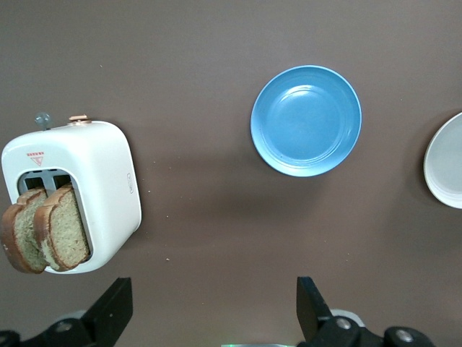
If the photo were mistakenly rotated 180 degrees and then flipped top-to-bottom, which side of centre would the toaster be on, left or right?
Right.
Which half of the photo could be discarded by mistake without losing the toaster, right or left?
Right.
